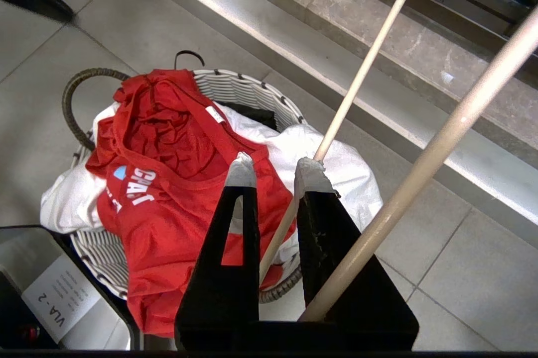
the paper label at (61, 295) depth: 511 millimetres
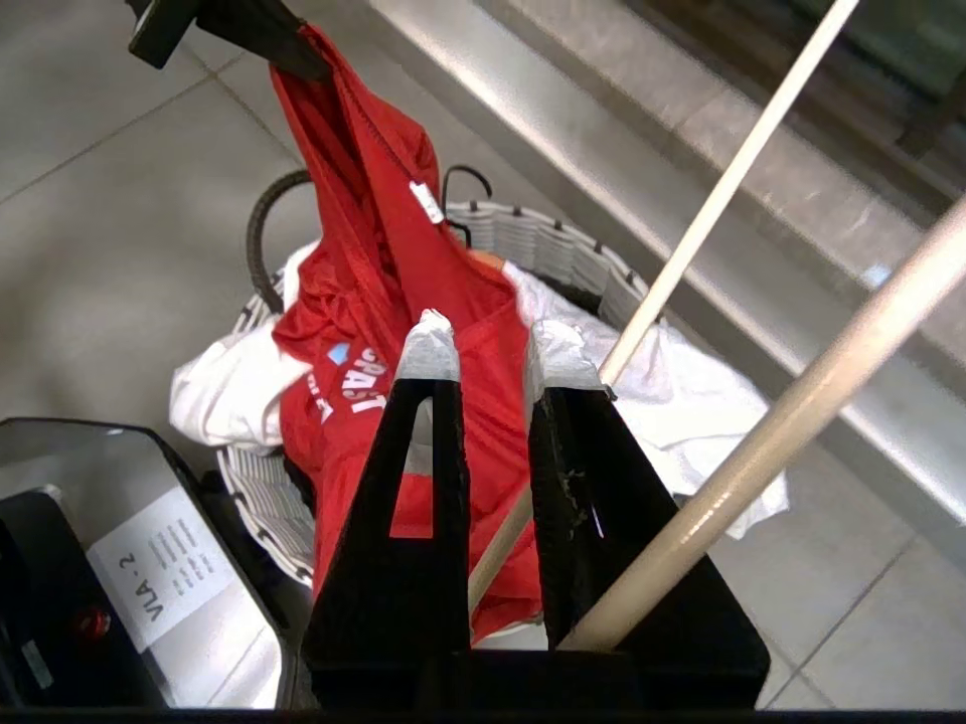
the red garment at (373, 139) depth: 360 millimetres
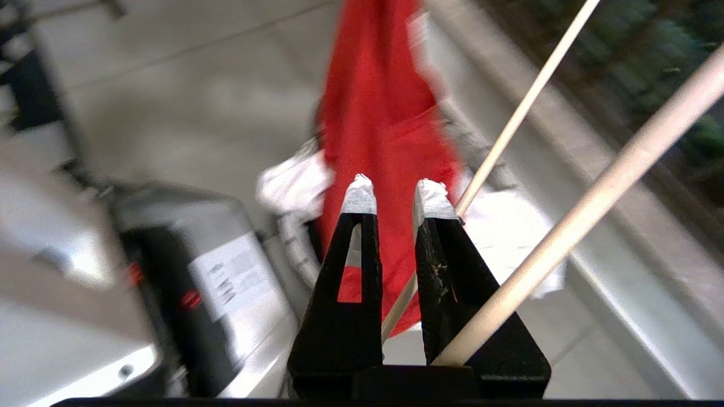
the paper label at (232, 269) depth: 578 millimetres
